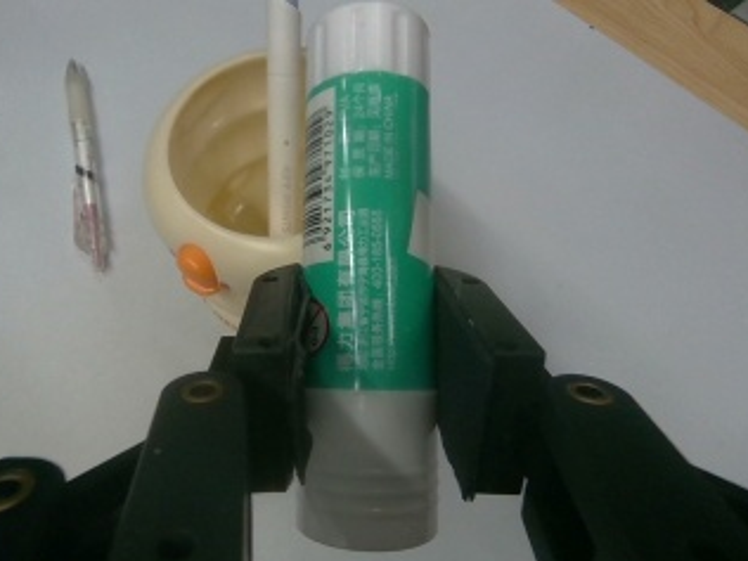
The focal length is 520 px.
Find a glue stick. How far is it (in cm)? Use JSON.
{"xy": [368, 491], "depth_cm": 8.8}
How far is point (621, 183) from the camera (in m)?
0.277
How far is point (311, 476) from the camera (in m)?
0.090
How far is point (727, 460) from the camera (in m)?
0.224
